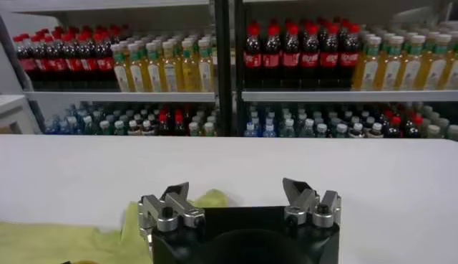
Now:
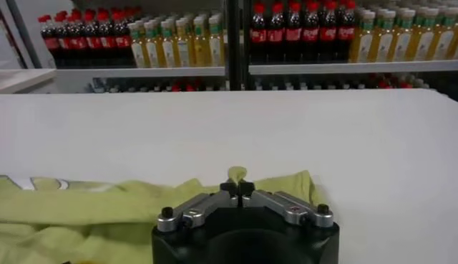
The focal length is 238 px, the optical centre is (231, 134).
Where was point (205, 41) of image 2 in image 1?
[195, 65]
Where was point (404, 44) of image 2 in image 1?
[413, 72]
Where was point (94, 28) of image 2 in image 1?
[74, 49]
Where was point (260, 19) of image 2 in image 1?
[255, 42]
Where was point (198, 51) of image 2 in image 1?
[187, 75]
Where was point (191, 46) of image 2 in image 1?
[179, 69]
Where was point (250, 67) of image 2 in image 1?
[244, 93]
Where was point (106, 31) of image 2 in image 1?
[86, 52]
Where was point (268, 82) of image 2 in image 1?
[264, 106]
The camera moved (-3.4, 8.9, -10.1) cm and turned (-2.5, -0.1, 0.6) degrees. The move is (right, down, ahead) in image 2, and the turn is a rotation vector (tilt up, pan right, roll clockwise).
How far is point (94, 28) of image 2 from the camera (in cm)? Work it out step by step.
Same point in image 1: (74, 49)
Lens distortion: small
Corrected for the turn = (74, 49) rotated by (2.5, 0.1, -0.6) degrees = (71, 39)
Parallax in x = 71 - 94 = -23 px
Pixels from centre = 71 - 231 = -160 px
Depth = (focal length * move right - pixels from centre * move ahead) / parallax = (238 * (-3.4) - (-160) * (-10.1)) / (-23) = (-809.2 - 1616) / (-23) = -2425.2 / (-23) = 105.4 cm
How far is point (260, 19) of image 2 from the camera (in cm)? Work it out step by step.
Same point in image 1: (255, 42)
Lens distortion: small
Corrected for the turn = (255, 42) rotated by (2.5, 0.1, -0.6) degrees = (255, 30)
Parallax in y = 30 - 19 = 11 px
Pixels from centre = 30 - 134 = -104 px
Depth = (focal length * move down - pixels from centre * move ahead) / parallax = (238 * 8.9 - (-104) * (-10.1)) / 11 = (2118.2 - 1050.4) / 11 = 1067.8 / 11 = 97.1 cm
